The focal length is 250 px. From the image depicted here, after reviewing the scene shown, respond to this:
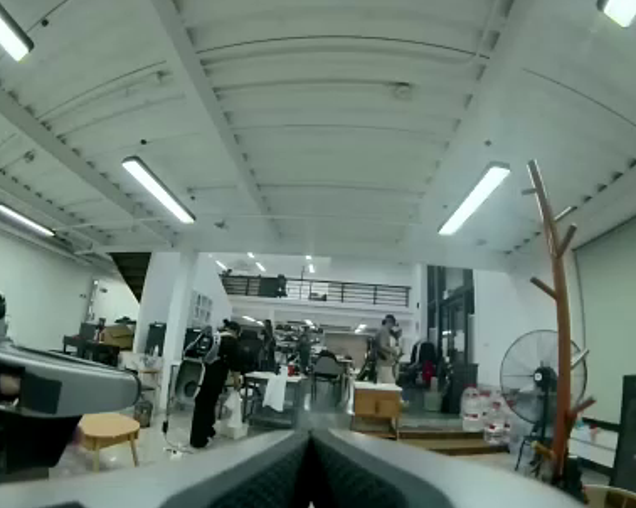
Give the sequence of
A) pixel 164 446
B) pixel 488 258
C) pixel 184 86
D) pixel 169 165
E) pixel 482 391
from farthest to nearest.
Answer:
pixel 488 258 > pixel 482 391 > pixel 169 165 > pixel 164 446 > pixel 184 86

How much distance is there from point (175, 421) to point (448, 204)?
14.858 feet

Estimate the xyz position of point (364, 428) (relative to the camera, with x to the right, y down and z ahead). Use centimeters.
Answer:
(66.2, 237.0, 294.2)

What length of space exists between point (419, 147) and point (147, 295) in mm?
4805

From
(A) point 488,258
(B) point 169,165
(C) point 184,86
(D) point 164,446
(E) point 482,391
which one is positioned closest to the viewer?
(C) point 184,86

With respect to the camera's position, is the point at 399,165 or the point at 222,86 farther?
the point at 399,165

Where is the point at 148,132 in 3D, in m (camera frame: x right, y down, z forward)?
(-1.572, -1.217, 2.096)

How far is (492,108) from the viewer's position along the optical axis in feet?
5.160

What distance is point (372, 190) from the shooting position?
9.442ft

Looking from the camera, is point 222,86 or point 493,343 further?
point 493,343

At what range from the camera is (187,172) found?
2.694 meters

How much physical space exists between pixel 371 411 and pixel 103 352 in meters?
4.592

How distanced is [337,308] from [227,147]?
181.13 inches

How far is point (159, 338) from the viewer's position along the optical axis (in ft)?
12.203

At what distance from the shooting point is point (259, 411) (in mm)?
3113

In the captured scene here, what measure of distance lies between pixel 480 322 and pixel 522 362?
3.195 meters

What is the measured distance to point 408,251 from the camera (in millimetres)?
4011

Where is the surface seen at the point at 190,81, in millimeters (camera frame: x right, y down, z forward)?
(-851, -1224, 1530)

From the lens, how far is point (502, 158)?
2.083 m

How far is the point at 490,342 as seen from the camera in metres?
4.066

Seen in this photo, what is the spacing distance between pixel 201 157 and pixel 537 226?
14.024ft

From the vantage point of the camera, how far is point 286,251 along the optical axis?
13.881ft

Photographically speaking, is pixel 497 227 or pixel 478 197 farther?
pixel 497 227
